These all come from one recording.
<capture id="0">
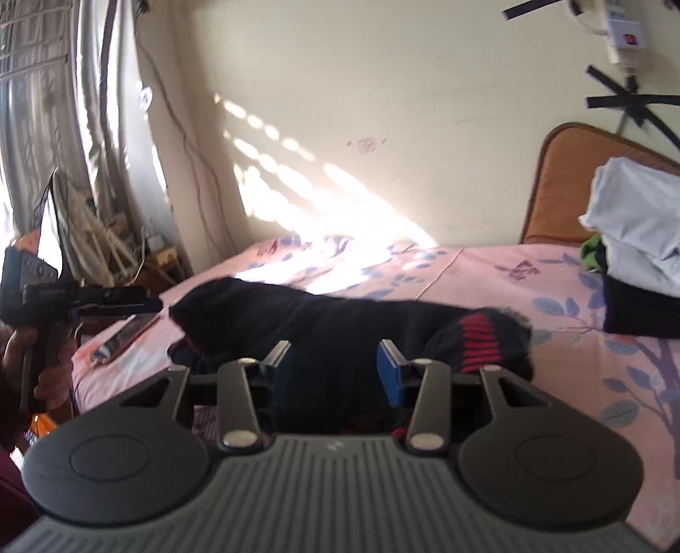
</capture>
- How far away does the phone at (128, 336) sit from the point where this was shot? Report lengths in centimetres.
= 51.5
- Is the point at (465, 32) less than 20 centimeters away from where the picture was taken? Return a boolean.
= false
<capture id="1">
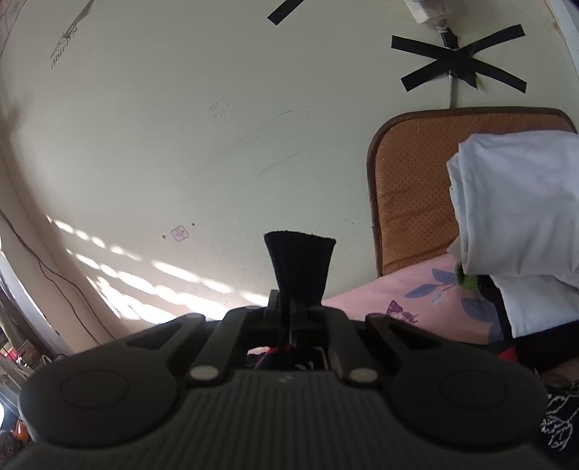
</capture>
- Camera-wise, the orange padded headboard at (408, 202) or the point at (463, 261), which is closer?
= point at (463, 261)
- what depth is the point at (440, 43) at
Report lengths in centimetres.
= 23.8
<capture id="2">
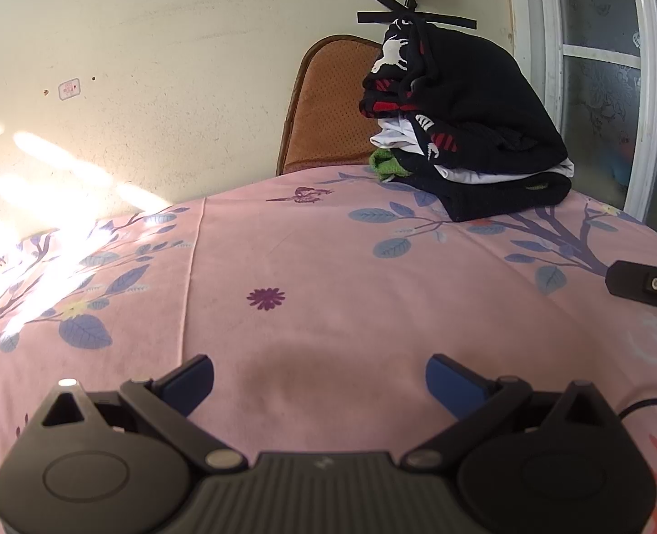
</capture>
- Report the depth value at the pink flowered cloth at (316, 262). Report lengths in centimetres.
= 27.0
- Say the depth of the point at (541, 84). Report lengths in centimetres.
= 51.0
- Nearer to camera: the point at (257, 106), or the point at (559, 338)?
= point at (559, 338)
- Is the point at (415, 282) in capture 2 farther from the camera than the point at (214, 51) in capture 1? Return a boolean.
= false
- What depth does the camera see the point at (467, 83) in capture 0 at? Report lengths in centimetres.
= 42.8
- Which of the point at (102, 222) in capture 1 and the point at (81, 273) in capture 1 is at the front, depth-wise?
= point at (102, 222) in capture 1
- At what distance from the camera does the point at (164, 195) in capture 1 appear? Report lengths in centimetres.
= 43.4
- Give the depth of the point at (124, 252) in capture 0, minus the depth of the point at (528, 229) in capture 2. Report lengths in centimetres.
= 52.9
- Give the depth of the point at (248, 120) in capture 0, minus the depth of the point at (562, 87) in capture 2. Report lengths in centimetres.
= 26.4
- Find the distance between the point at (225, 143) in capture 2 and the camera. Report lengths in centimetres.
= 44.6
